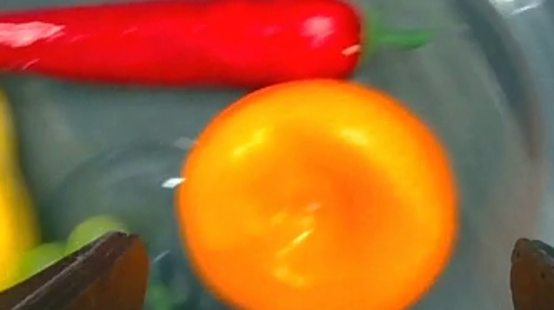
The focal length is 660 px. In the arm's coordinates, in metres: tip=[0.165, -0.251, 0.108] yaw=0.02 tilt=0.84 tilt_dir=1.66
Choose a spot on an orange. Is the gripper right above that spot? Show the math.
Orange: at (316, 207)
Where the gripper would land: (337, 234)
Gap right in the image ≈ -0.006 m
Gap up in the image ≈ 0.008 m
Image right, in the arm's axes = (cos(yaw), sin(yaw)) = (cos(0.02), sin(0.02)) = (1.000, 0.020)
Image up, in the arm's axes = (-sin(yaw), cos(yaw)) = (-0.020, 1.000)
Move = gap right × image right + gap up × image up = -0.006 × (1.000, 0.020) + 0.008 × (-0.020, 1.000) = (-0.006, 0.008) m
New position = tip + move = (0.165, -0.251) + (-0.006, 0.008) = (0.159, -0.243) m
Distance to move = √((-0.006)² + 0.008²) = 0.010 m
Lined up (within 0.02 m)? 0.010 < 0.02, so yes
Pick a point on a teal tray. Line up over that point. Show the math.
Teal tray: at (549, 120)
Where the gripper would land: (337, 234)
Gap right in the image ≈ 0.075 m
Gap up in the image ≈ 0.036 m
Image right, in the arm's axes = (cos(yaw), sin(yaw)) = (cos(0.02), sin(0.02)) = (1.000, 0.020)
Image up, in the arm's axes = (-sin(yaw), cos(yaw)) = (-0.020, 1.000)
Move = gap right × image right + gap up × image up = 0.075 × (1.000, 0.020) + 0.036 × (-0.020, 1.000) = (0.074, 0.037) m
New position = tip + move = (0.165, -0.251) + (0.074, 0.037) = (0.239, -0.214) m
Distance to move = √(0.074² + 0.037²) = 0.083 m
Lined up to begin with (within 0.02 m)? 0.083 ≥ 0.02, so no
